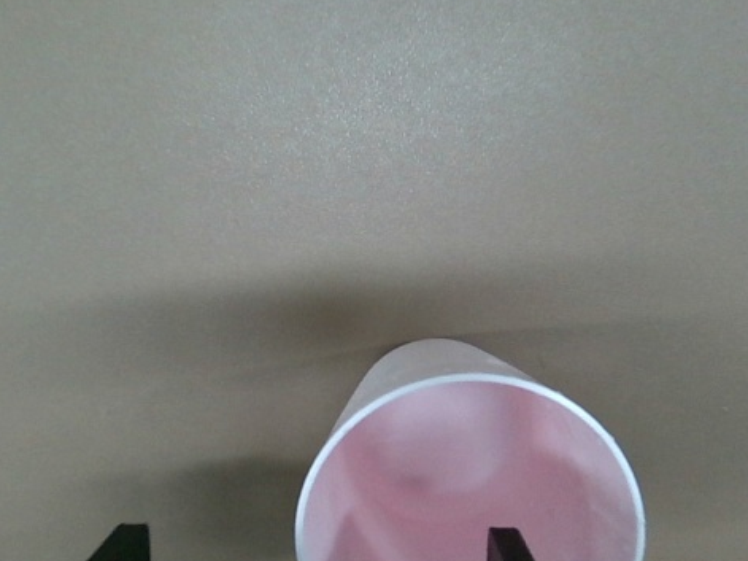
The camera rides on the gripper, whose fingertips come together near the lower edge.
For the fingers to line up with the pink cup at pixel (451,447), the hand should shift 42 mm right.
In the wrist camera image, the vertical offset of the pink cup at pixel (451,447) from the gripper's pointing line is 11 mm up.
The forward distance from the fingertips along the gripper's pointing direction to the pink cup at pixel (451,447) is 49 mm.
